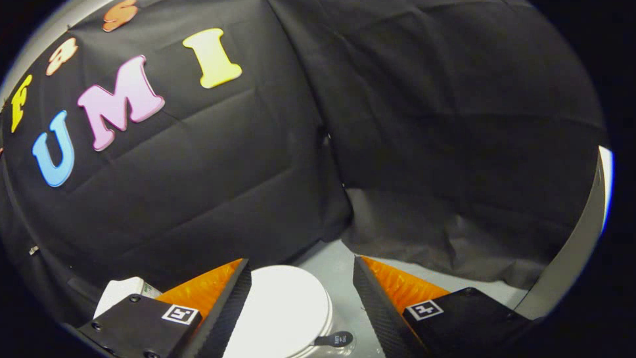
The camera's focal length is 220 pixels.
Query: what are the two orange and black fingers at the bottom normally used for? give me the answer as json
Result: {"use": "gripping and picking up objects"}
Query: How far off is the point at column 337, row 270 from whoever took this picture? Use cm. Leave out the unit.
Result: 90.9
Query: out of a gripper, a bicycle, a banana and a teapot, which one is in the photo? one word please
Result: gripper
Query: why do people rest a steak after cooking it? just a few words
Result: so it keeps its juices
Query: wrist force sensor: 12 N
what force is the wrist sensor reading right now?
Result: the wrist force sensor reads 12 N.
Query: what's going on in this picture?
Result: a gripper with two orange and black fingers is held over a grey surface with a round white object on it, in front of black cloth with colourful letters stuck on it.
